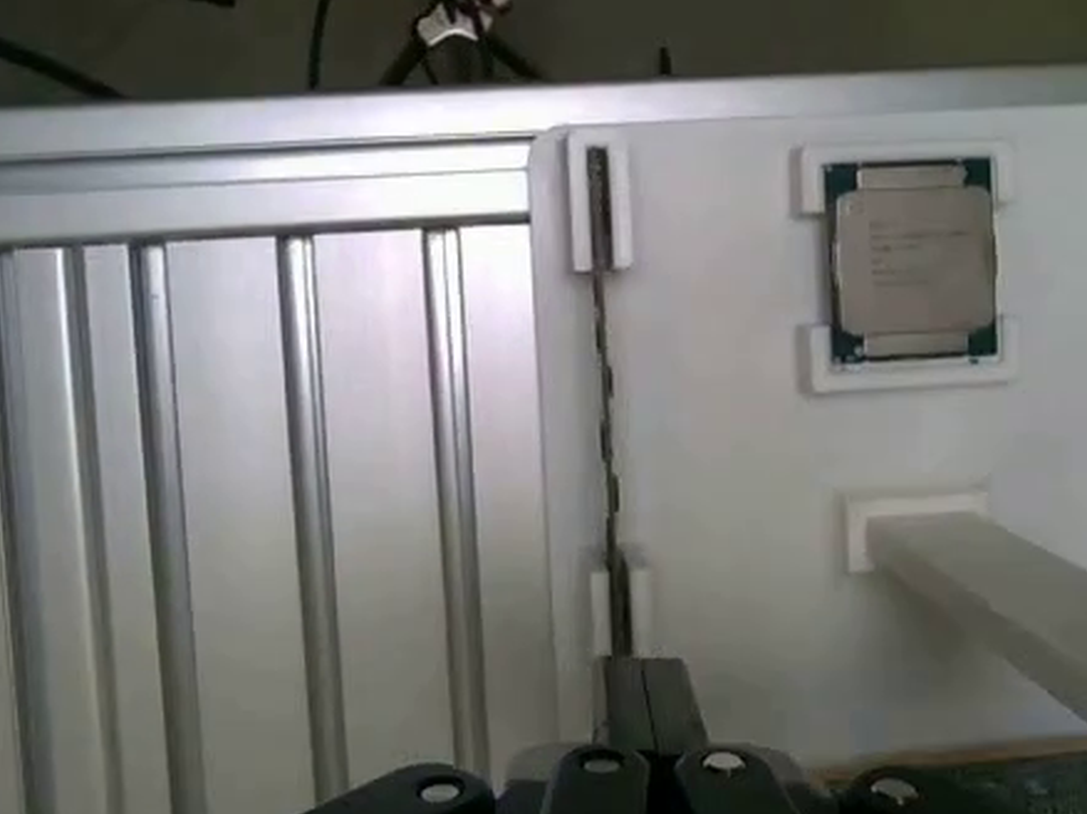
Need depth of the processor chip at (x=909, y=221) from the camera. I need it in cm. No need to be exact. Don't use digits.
Twenty-five centimetres
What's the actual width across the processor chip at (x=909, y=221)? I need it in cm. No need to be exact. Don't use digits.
Four centimetres
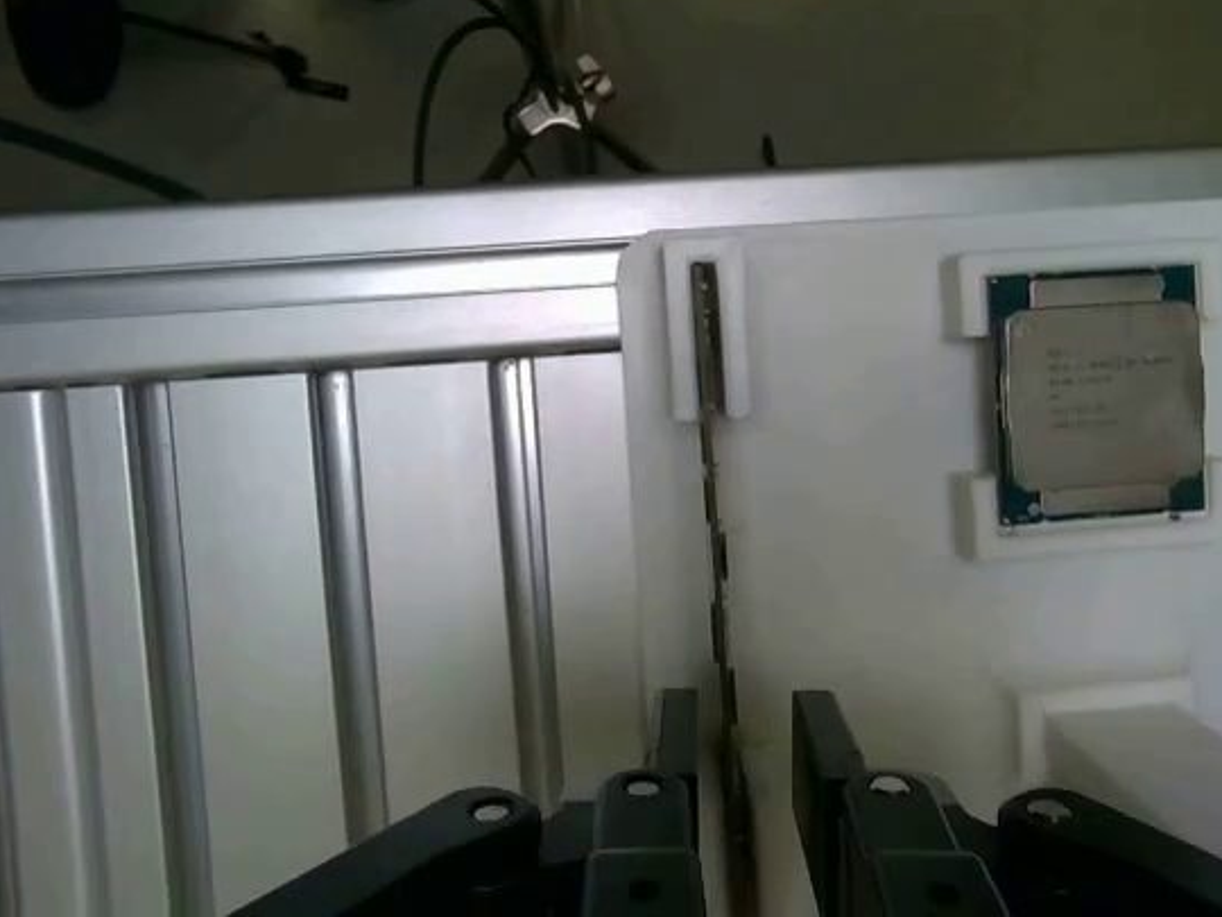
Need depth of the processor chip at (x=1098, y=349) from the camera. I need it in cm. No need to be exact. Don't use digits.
Eighteen centimetres
